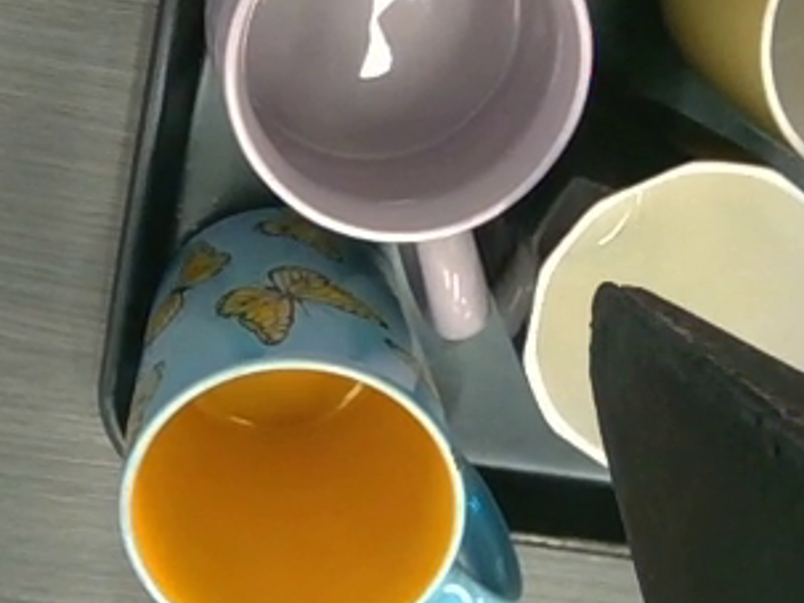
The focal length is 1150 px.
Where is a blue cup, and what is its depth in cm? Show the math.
Pixel: (314, 524)
Edge pixels: (126, 538), (432, 392)
Size in pixels = √((432 − 126)² + (538 − 392)²) = 339 px
True size ≈ 8.4 cm
Depth = focal length × true size / size in pixels = 1150 × 8.4 / 339 = 28.5 cm
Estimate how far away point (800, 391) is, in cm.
10.3
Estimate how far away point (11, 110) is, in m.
0.370
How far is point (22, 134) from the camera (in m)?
0.372
